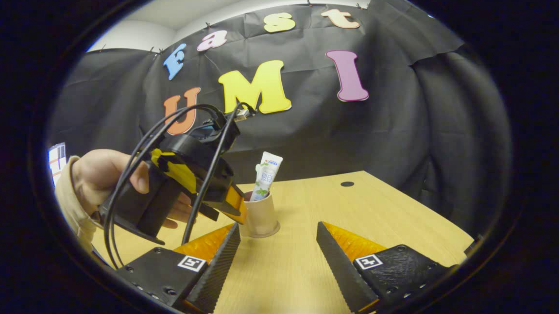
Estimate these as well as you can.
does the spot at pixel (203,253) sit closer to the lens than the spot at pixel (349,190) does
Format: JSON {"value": true}
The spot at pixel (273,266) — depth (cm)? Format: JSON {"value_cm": 21.0}
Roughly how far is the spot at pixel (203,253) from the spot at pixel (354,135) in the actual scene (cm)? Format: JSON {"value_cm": 68.1}
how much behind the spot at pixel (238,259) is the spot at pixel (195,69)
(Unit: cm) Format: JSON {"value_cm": 49.2}
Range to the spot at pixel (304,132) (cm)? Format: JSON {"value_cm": 65.0}
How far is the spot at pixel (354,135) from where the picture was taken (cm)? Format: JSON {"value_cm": 61.6}
